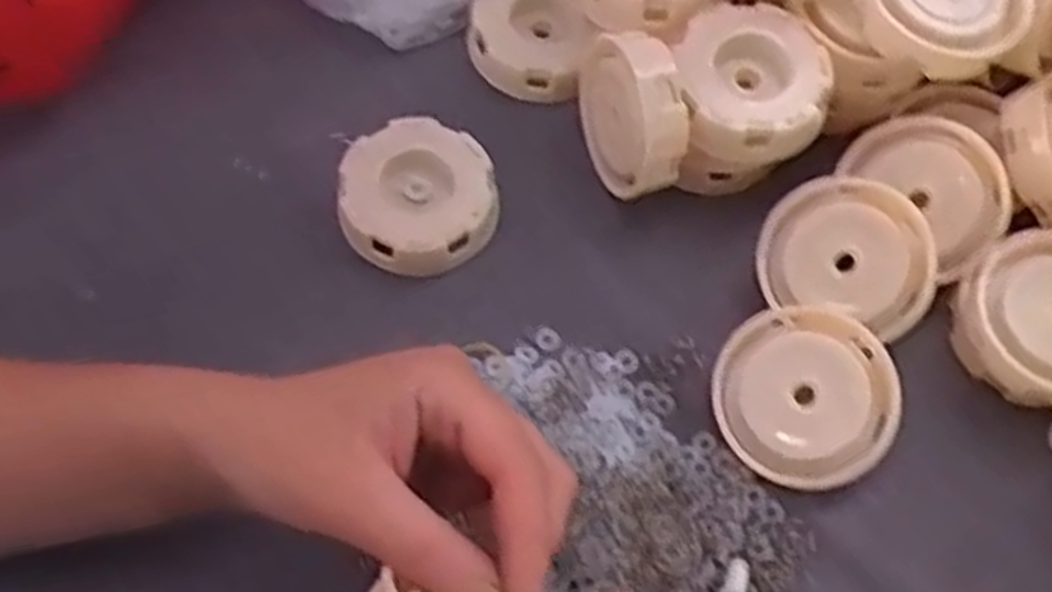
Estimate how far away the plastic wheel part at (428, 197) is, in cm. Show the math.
Edges: (336, 197), (499, 197)
Real size ~ 7.2 cm
Size in pixels = 499 - 336 = 163 px
Focal length ~ 1050 px
Distance from the camera = focal length * real size / size in pixels = 1050 * 7.2 / 163 = 46.4 cm
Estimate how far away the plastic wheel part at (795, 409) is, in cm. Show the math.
Edges: (711, 397), (902, 399)
Real size ~ 7.6 cm
Size in pixels = sqrt((902 - 711)**2 + (399 - 397)**2) = 191 px
Distance from the camera = focal length * real size / size in pixels = 1050 * 7.6 / 191 = 41.8 cm
